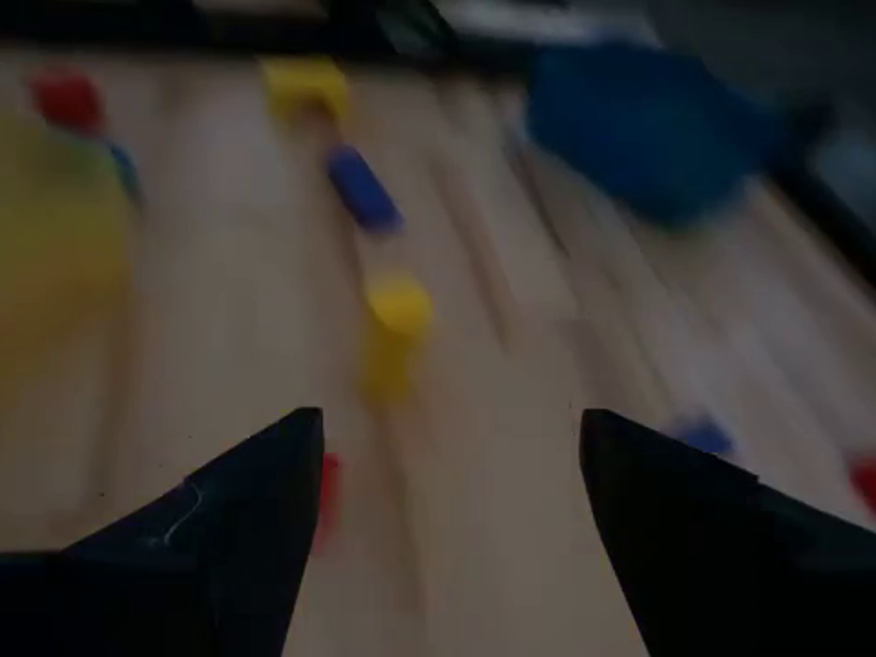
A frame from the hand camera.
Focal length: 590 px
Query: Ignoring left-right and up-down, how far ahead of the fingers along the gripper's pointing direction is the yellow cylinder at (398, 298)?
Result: Approximately 16.4 centimeters.
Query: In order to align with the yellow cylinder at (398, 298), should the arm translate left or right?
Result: From what I can see, left.
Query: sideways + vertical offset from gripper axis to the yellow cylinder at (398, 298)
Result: Shift 1.2 centimeters left and 2.6 centimeters down.
